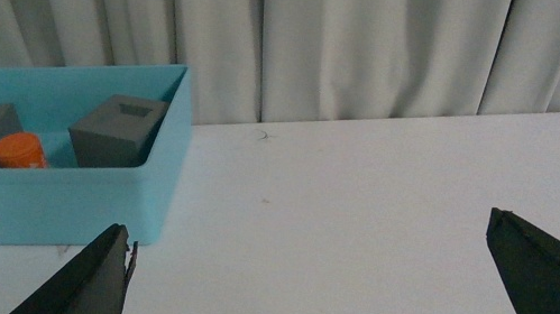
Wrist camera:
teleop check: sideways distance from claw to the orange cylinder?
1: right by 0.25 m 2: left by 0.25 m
2

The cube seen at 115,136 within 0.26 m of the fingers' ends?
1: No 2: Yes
1

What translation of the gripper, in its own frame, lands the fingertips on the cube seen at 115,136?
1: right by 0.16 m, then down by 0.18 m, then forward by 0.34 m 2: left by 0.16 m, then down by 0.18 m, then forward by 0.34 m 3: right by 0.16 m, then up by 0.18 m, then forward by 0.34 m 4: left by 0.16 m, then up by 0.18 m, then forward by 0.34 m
2

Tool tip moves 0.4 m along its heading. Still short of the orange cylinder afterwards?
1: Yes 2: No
2

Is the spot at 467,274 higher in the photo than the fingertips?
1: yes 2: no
2

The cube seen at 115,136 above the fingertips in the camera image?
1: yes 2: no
1

